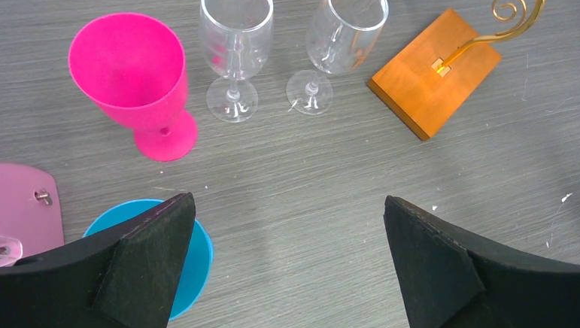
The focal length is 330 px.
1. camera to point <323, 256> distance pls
40.0 cm.
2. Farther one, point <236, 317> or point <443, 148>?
Point <443, 148>.
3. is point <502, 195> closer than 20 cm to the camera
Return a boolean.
False
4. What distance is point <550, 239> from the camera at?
46.8 cm.
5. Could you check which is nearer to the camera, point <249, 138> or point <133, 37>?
Point <133, 37>.
